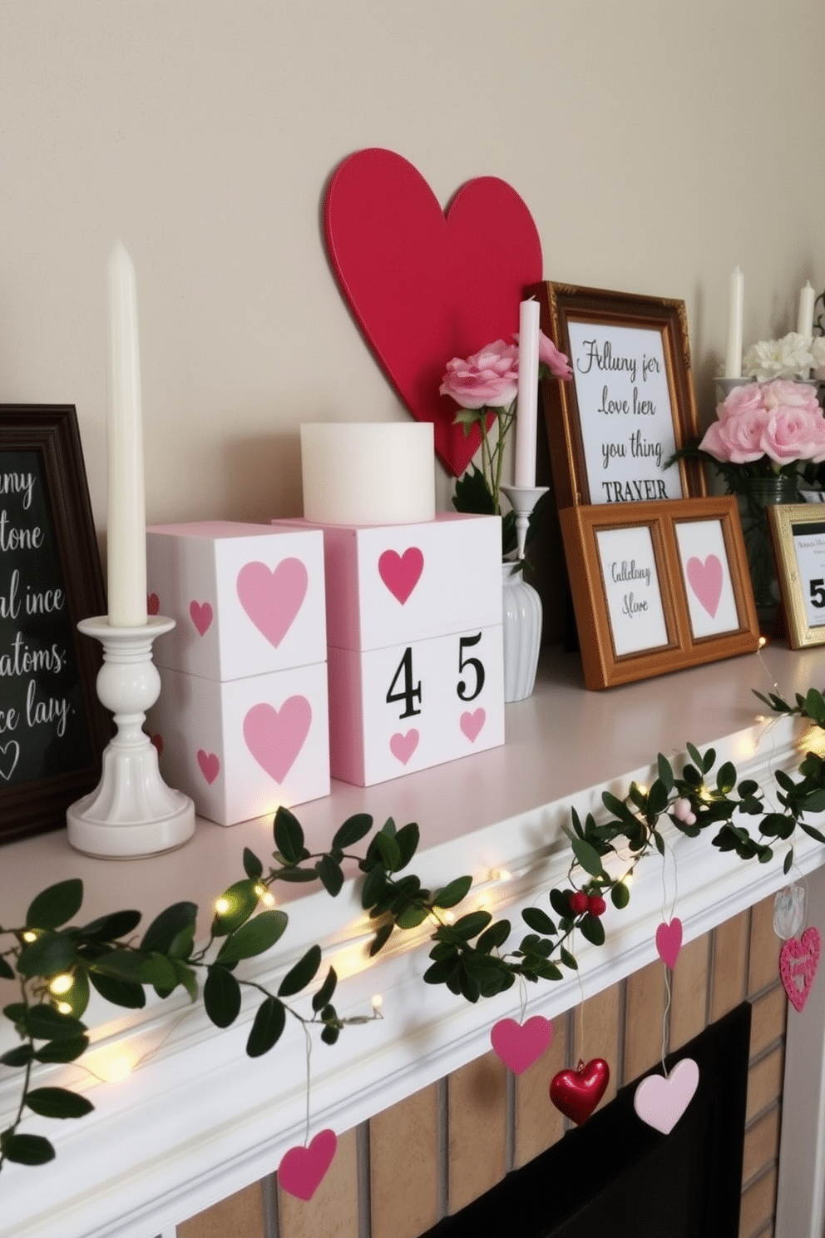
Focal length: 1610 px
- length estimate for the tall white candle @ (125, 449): 21.9 centimeters
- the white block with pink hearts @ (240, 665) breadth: 10.4 centimeters
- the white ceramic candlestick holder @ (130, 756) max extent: 13.6 centimeters
